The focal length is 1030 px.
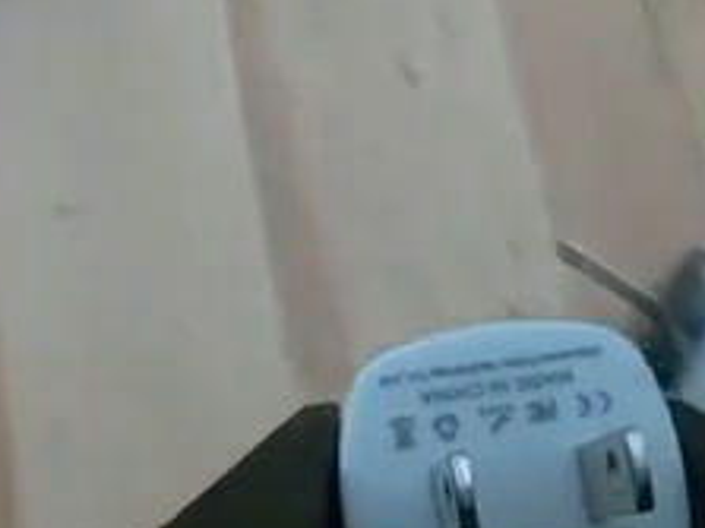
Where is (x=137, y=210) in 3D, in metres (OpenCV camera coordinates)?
(-0.034, -0.009, 0.165)

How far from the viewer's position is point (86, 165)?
16.7 centimetres

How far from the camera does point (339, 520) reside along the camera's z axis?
0.281 feet

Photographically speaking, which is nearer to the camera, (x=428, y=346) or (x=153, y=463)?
(x=428, y=346)

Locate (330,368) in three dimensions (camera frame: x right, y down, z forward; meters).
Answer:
(-0.003, 0.016, 0.158)

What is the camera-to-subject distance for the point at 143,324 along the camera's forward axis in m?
0.160

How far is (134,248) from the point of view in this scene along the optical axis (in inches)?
6.43

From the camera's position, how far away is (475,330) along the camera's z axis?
0.301 feet

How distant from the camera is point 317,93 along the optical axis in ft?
0.559

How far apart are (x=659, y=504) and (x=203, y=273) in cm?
9.3

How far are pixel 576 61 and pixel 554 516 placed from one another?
104 mm

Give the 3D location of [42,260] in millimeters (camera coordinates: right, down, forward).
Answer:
(-48, 0, 163)

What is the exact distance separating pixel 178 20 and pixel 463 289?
0.217ft

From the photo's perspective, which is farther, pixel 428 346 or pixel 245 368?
pixel 245 368

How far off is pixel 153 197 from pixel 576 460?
0.322 feet

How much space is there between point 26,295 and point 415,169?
0.210ft

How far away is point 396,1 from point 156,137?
4.7cm

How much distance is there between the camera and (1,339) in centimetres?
16.0

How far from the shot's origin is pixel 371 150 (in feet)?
0.549

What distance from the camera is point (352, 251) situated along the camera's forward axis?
0.534ft
